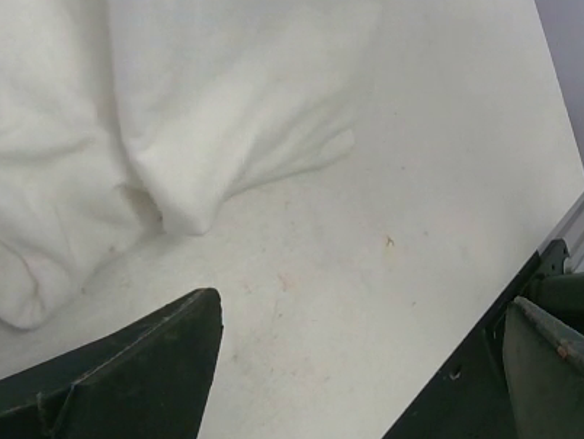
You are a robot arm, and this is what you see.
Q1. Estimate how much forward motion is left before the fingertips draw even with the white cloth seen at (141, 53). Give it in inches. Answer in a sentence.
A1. The forward distance from the fingertips along the gripper's pointing direction to the white cloth seen at (141, 53) is 4 inches.

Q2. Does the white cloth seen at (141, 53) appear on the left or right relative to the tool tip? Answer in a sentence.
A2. To reach the white cloth seen at (141, 53), the hand has to go left.

